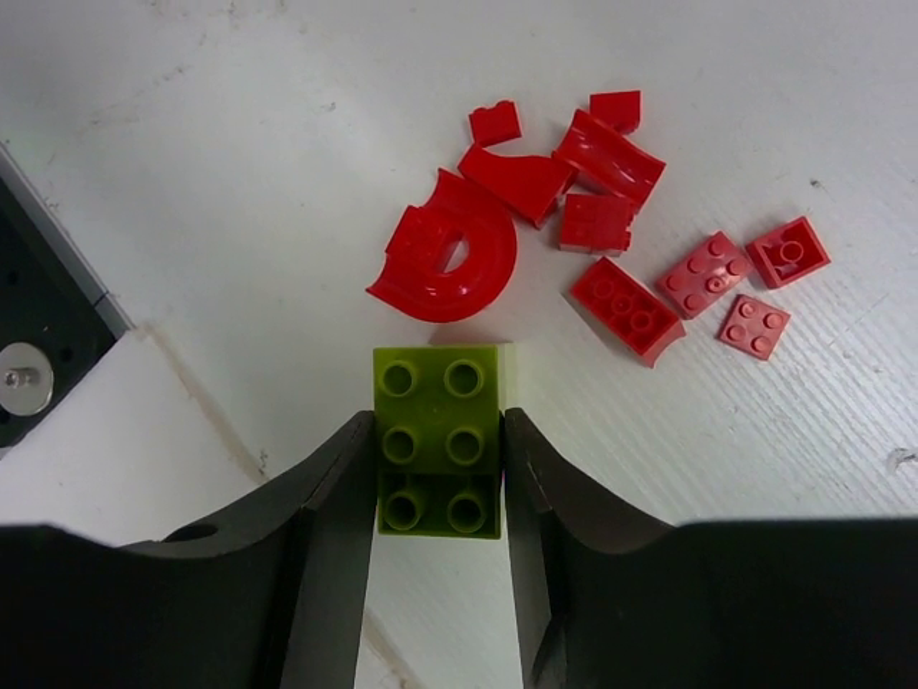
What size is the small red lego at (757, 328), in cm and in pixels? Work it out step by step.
Physical size ≈ 1.6 cm
Edge pixels: (729, 314), (778, 339)
Size in pixels = √((778 - 729)² + (339 - 314)²) = 55 px
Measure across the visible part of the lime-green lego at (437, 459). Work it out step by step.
Physical size ≈ 4.6 cm
Edge pixels: (437, 348), (437, 534)
Size in pixels = 534 - 348 = 186 px
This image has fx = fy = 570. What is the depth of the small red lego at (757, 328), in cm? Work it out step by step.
Distance = focal length × physical size / size in pixels = 570 × 1.6 / 55 = 16.6 cm
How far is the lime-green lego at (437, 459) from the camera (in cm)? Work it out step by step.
Distance = focal length × physical size / size in pixels = 570 × 4.6 / 186 = 14.1 cm
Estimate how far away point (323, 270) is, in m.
0.21
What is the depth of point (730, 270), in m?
0.17
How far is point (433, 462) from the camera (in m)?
0.14
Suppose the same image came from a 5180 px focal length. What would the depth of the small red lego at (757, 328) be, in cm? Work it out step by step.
Distance = focal length × physical size / size in pixels = 5180 × 1.6 / 55 = 150.7 cm
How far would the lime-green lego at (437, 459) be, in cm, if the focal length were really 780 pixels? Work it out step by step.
Distance = focal length × physical size / size in pixels = 780 × 4.6 / 186 = 19.3 cm
